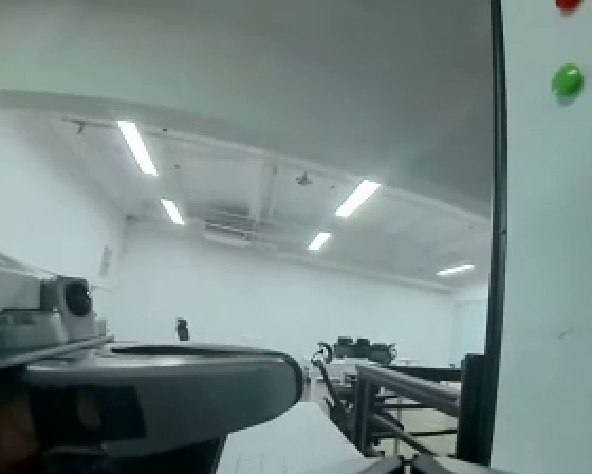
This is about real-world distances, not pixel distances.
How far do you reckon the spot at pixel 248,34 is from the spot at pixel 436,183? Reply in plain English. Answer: About 1.49 metres apart.
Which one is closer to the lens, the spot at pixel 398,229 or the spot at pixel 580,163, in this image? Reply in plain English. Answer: That's the spot at pixel 580,163.
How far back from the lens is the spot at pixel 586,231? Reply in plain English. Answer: The camera is 0.15 metres from the spot at pixel 586,231.
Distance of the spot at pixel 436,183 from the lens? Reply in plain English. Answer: 1.96 metres from the camera.
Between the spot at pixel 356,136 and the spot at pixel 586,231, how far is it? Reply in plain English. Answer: 1.89 metres
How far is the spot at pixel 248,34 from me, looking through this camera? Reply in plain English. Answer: It's about 1.96 metres away.
